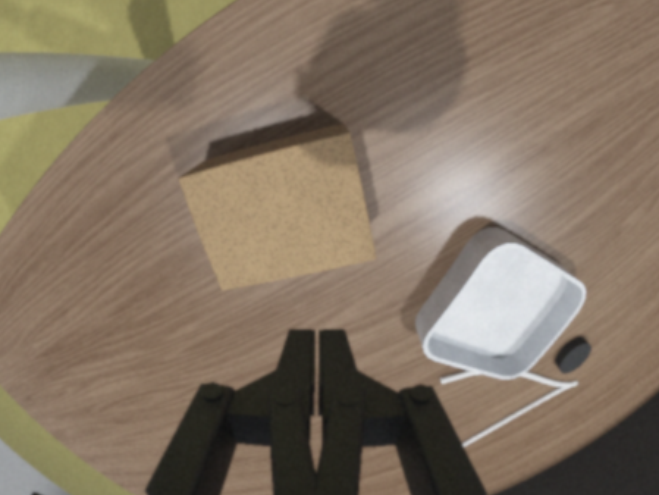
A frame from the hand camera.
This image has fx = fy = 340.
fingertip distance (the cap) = 39 centimetres
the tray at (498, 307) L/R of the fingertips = Right
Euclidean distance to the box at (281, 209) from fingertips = 12 centimetres
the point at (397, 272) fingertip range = 20 centimetres
